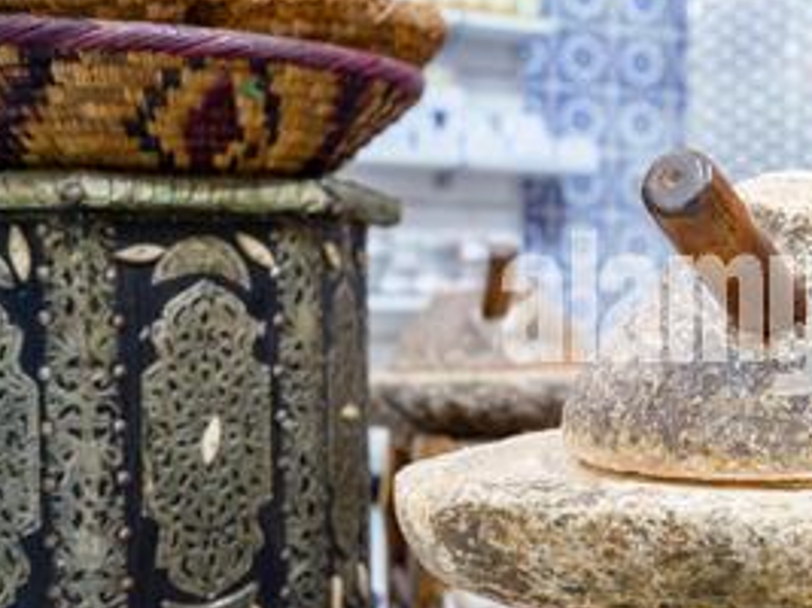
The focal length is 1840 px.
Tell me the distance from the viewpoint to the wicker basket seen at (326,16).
1.24 meters
